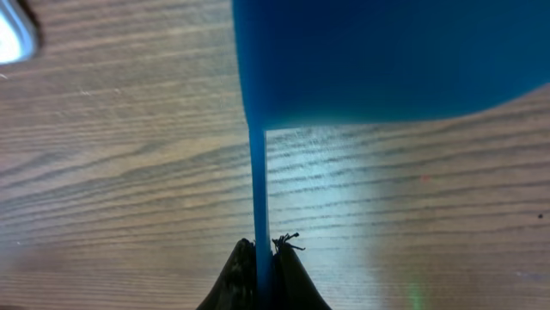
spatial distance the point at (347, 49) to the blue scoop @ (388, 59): 0.017m
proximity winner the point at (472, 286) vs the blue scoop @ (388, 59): the blue scoop @ (388, 59)
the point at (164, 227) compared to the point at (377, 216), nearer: the point at (377, 216)
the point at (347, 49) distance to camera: 0.112m
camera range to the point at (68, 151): 0.165m
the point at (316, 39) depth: 0.112m
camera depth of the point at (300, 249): 0.181m
